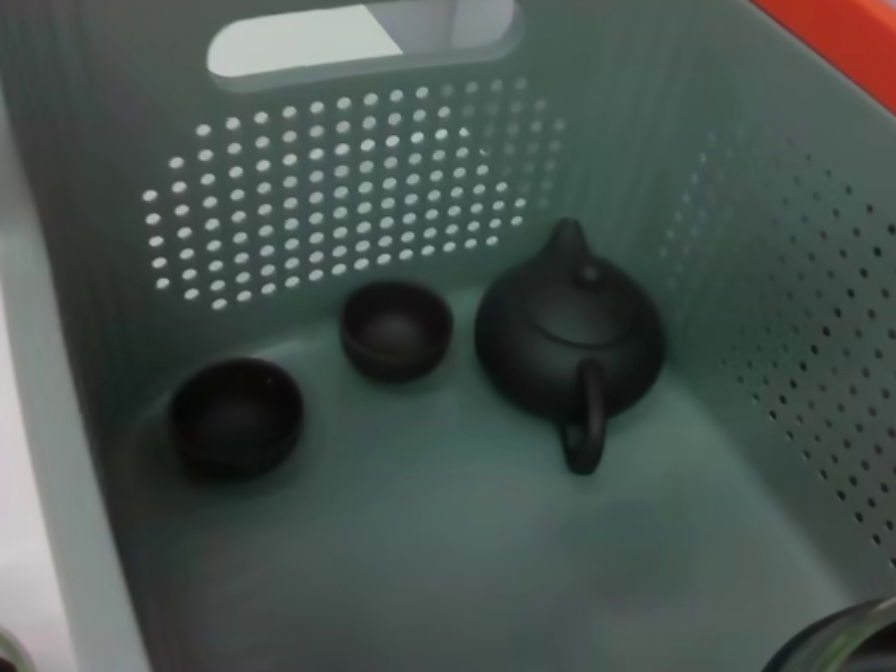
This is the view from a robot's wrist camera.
Q: What gripper opening do I need for the black teapot?
A) 1.8 inches
B) 3.2 inches
A: B
